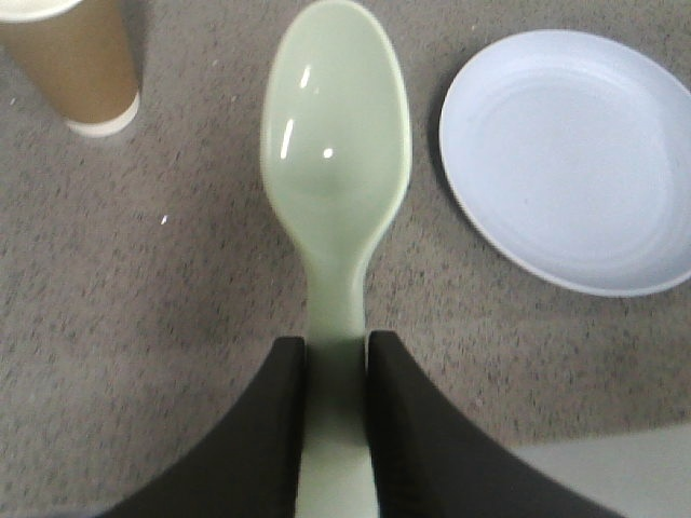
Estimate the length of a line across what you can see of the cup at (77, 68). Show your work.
Actual span ~ 7.3 cm
Edge pixels: (23, 68), (134, 68)
Span in the image = 134 - 23 = 111 px
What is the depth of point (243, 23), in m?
0.455
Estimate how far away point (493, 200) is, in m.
0.394
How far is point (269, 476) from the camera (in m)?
0.067
